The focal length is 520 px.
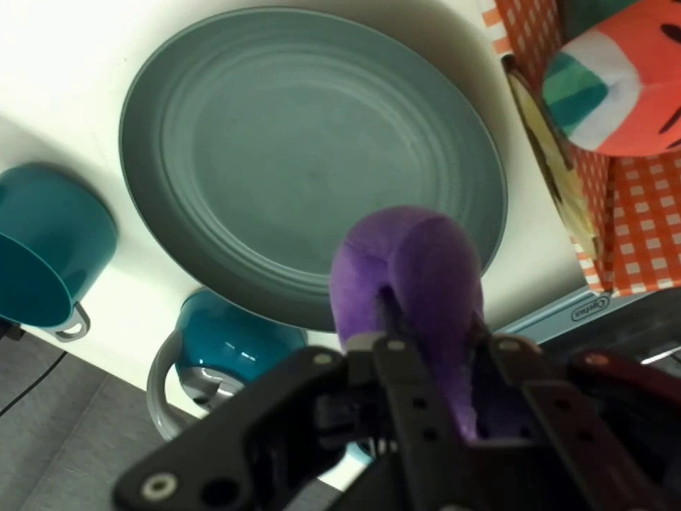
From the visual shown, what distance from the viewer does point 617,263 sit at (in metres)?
0.25

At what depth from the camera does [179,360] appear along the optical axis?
1.499 ft

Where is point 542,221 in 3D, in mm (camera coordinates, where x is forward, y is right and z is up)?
(352, 134, 23)

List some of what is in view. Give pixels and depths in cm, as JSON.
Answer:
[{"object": "teal kettle", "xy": [240, 336], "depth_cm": 44.8}, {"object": "grey plate", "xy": [301, 150], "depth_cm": 35.1}]

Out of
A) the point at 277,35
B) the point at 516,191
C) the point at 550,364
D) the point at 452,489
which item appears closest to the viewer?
the point at 452,489

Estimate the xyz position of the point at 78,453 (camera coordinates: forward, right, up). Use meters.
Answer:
(1.000, -0.512, -0.388)

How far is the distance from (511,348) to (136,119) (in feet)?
0.95

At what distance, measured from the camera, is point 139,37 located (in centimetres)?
32.3

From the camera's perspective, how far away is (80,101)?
0.36m

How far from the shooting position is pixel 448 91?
0.28 meters

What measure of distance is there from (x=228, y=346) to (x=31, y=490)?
0.73 meters

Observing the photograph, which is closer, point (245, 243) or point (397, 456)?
point (397, 456)

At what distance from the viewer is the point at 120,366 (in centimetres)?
63.2

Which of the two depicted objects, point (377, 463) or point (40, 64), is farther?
point (40, 64)

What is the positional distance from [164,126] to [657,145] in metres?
0.29

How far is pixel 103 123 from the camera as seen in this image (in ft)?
1.23

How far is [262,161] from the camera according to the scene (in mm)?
363

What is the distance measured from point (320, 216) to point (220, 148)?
0.282 feet
